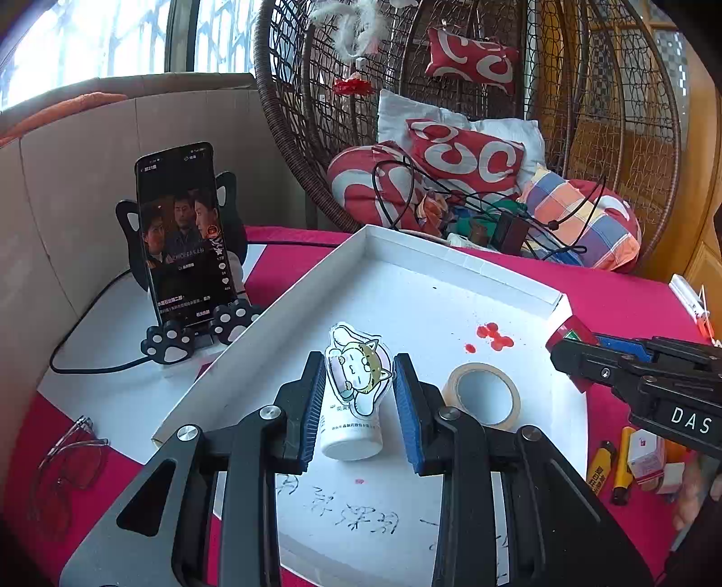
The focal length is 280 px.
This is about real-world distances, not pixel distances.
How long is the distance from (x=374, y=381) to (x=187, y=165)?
22.3cm

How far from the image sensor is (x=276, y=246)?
0.348m

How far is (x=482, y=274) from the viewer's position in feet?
0.950

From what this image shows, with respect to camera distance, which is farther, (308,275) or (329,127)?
(329,127)

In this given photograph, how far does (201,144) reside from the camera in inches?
7.45

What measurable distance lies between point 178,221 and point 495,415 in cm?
26.9

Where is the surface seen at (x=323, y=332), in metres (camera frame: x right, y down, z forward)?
(-0.030, 0.032, 0.244)

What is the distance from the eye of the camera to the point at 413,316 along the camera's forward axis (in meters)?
0.266

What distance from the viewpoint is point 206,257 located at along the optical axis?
20.0 centimetres

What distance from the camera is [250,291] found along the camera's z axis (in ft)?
0.925

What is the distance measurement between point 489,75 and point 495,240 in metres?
0.663

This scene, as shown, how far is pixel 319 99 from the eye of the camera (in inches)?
20.41

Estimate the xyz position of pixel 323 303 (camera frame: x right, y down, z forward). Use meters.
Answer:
(-0.033, 0.007, 0.268)

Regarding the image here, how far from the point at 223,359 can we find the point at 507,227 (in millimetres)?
425

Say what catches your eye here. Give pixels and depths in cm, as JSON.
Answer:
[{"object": "cat sticker card", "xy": [359, 368], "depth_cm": 11.7}]

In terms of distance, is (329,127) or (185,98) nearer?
(185,98)

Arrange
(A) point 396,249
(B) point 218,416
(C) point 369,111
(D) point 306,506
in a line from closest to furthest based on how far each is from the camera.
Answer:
(D) point 306,506, (B) point 218,416, (A) point 396,249, (C) point 369,111

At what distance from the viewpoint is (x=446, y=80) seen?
2.344 feet
